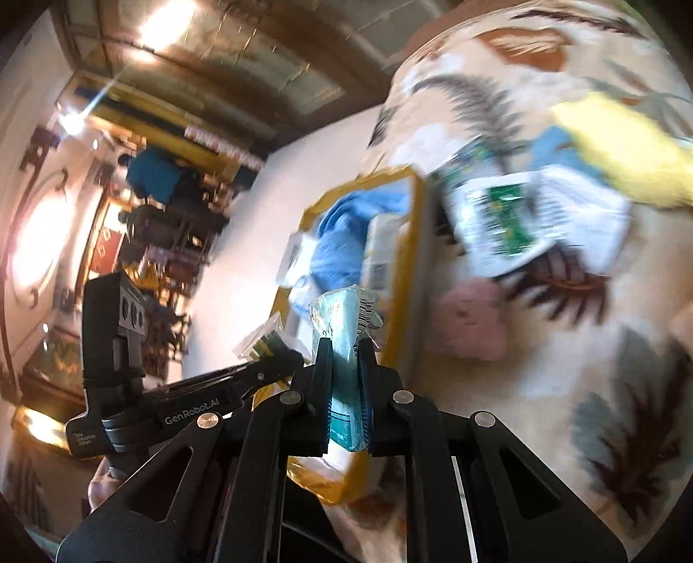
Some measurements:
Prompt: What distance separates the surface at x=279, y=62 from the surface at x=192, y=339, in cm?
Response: roughly 257.5 cm

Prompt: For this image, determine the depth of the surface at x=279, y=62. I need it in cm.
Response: roughly 103.8 cm

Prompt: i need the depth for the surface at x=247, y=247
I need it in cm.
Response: roughly 187.8 cm

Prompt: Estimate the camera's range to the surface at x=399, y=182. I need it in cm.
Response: roughly 23.0 cm

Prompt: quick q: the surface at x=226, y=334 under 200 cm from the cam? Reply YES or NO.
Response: YES

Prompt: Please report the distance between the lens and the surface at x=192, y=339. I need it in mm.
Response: roughly 2438 mm

